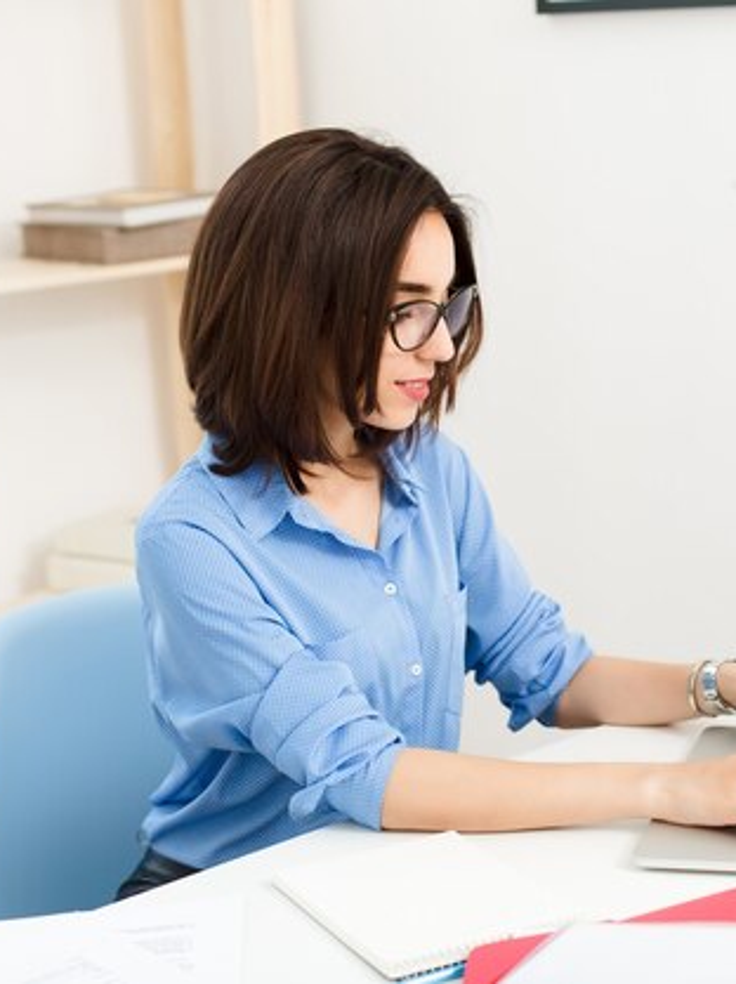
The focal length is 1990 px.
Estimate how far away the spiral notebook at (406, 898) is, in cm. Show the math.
Endpoints: (274, 881), (577, 917)
True span ≈ 22.7 cm
Span in pixels = √((577 - 274)² + (917 - 881)²) = 305 px
Distance = focal length × true span / span in pixels = 1990 × 22.7 / 305 = 148.1 cm
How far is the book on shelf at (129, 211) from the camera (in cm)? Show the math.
Endpoints: (24, 208), (209, 207)
True span ≈ 28.4 cm
Span in pixels = √((209 - 24)² + (208 - 207)²) = 185 px
Distance = focal length × true span / span in pixels = 1990 × 28.4 / 185 = 305.5 cm
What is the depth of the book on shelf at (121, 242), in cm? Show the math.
Endpoints: (23, 244), (193, 240)
True span ≈ 26.1 cm
Span in pixels = √((193 - 23)² + (244 - 240)²) = 170 px
Distance = focal length × true span / span in pixels = 1990 × 26.1 / 170 = 305.5 cm
